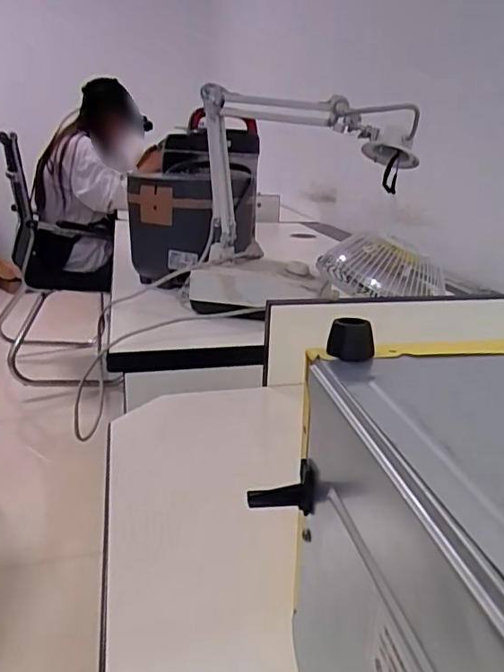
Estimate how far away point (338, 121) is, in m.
0.68
